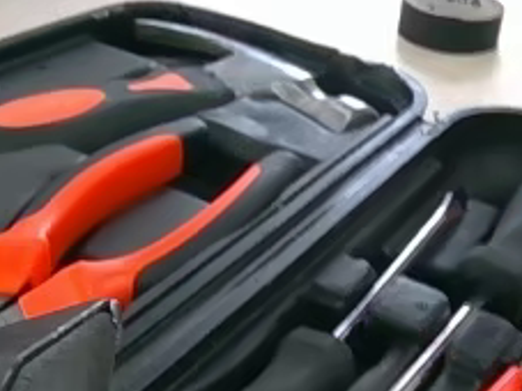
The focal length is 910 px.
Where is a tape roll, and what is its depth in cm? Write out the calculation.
Position in the image: (451, 17)
Endpoints: (401, 14), (500, 27)
Size in pixels = sqrt((500 - 401)^2 + (27 - 14)^2) = 100 px
Physical size ≈ 4.3 cm
Depth = focal length * physical size / size in pixels = 910 * 4.3 / 100 = 39.1 cm
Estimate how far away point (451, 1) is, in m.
0.409
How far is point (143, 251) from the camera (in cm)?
22.8
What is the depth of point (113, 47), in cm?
35.1
